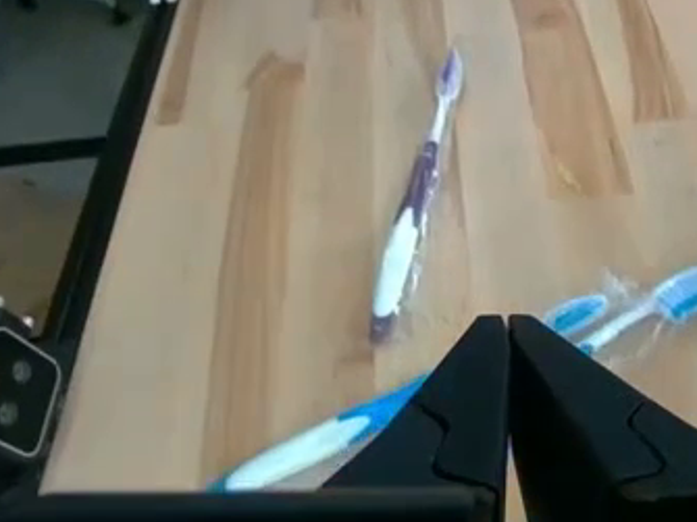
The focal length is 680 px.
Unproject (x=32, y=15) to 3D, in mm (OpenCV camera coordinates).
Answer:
(-913, -721, 2099)

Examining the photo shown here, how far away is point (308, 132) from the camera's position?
0.392 m

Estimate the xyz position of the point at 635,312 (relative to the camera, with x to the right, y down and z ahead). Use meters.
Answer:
(0.127, 0.023, 0.284)

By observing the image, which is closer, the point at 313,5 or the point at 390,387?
the point at 390,387

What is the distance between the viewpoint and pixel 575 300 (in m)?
0.295

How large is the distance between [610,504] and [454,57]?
0.374m

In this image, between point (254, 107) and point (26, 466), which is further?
point (254, 107)

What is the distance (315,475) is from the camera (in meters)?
0.278

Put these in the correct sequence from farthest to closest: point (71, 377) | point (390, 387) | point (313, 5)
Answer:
point (313, 5) > point (71, 377) > point (390, 387)

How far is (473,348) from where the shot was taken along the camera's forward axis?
90 mm

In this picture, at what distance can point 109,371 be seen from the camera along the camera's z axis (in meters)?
0.329

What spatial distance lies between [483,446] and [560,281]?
9.99 inches

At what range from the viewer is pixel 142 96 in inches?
17.28

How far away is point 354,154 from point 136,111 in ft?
0.482

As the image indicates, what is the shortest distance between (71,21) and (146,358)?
1985mm

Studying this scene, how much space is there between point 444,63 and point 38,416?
0.280m

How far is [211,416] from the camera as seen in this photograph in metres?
0.304

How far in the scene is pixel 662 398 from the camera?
263 millimetres

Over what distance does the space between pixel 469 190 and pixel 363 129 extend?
77 mm

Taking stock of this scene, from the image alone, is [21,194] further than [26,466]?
Yes

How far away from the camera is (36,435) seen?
0.989ft

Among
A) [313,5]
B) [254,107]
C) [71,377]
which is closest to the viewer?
[71,377]

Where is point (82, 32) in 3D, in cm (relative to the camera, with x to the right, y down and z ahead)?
(-73.7, -64.5, 199.7)
